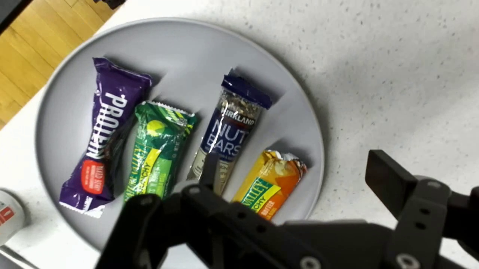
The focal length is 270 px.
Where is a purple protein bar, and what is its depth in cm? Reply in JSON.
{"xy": [124, 85], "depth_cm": 22.3}
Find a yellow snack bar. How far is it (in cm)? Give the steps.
Location: (278, 170)
Opposite edges: (250, 170), (289, 195)
Span in the image = sqrt((289 - 250)**2 + (195 - 170)**2) = 46 px
Physical span ~ 4.2 cm
Distance = focal length * physical span / span in the image = 270 * 4.2 / 46 = 24.7 cm
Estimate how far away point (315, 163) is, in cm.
25.1
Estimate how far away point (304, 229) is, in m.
0.092
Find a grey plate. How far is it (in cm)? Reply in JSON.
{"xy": [185, 50], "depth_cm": 22.6}
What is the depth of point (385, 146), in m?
0.261
